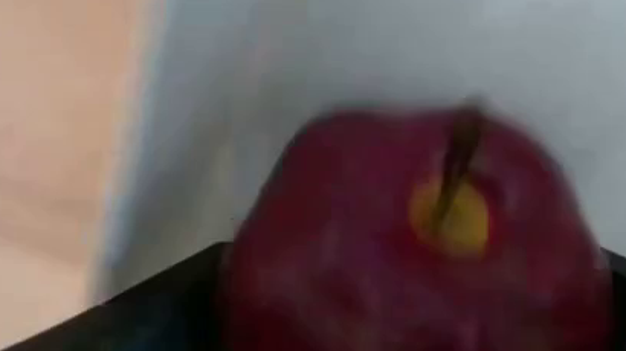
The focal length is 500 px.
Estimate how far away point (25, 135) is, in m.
0.143
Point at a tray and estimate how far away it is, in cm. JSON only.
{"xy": [324, 8], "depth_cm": 11.7}
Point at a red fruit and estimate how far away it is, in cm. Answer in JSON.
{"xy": [419, 276], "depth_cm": 7.7}
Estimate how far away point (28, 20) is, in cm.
12.5
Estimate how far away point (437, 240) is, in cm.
8.0
